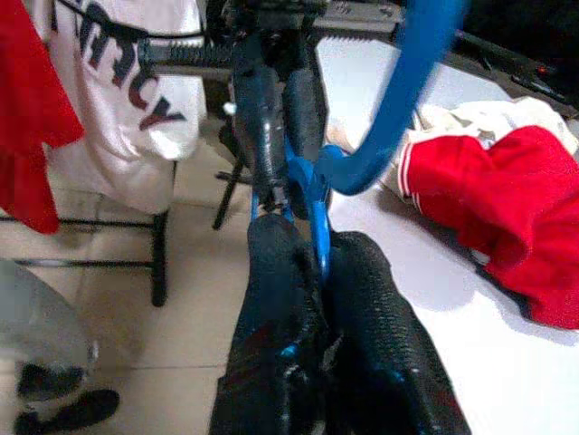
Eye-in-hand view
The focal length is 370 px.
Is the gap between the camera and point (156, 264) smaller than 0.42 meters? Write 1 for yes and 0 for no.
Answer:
0
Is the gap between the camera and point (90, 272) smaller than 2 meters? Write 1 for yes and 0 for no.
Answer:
1
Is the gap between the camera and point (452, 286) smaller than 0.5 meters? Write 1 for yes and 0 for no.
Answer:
1
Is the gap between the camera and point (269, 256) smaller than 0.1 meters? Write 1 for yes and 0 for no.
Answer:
1
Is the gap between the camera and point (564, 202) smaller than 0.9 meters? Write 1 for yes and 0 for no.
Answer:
1
